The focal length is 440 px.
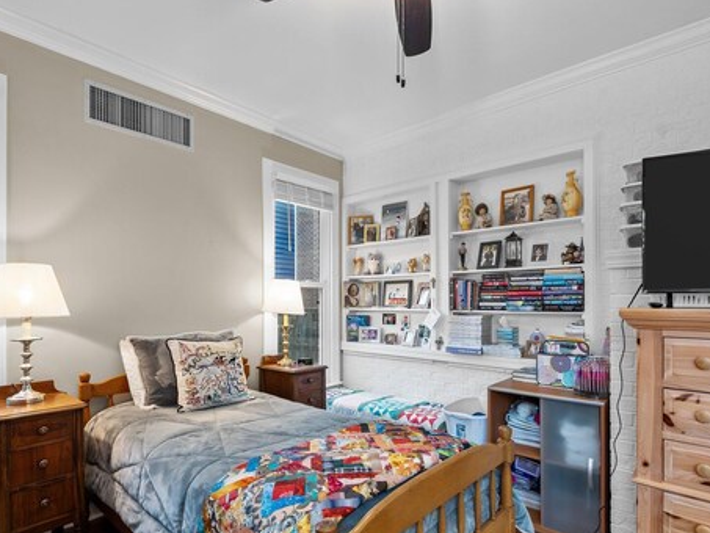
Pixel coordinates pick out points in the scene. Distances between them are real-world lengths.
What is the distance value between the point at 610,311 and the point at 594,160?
96cm

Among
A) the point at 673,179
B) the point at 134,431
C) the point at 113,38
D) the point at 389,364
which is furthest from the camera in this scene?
the point at 389,364

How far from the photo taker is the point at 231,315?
3.37m

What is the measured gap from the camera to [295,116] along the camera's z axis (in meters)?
3.67

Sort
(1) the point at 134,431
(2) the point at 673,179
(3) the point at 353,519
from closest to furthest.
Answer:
1. (3) the point at 353,519
2. (2) the point at 673,179
3. (1) the point at 134,431

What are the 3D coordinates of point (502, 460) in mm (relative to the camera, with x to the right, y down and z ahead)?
(651, 857, 1908)

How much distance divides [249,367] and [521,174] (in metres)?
2.54

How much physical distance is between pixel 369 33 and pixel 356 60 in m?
0.29

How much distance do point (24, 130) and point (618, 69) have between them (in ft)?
11.5

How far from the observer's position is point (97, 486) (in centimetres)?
221

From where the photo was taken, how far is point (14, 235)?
240cm

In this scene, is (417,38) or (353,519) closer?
(353,519)

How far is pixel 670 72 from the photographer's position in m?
2.63

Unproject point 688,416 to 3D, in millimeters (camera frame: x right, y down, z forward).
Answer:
(1230, 553, 1597)

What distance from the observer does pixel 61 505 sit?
2.02m

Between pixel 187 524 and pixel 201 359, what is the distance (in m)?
1.15

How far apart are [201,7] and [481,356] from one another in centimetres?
281

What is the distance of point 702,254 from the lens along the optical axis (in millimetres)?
1722

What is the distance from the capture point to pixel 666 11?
7.90 feet

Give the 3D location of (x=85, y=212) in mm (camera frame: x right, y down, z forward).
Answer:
(-1613, -318, 2683)

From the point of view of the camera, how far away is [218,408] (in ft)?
8.33

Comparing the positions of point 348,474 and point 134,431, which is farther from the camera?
point 134,431

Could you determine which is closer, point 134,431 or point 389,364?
point 134,431
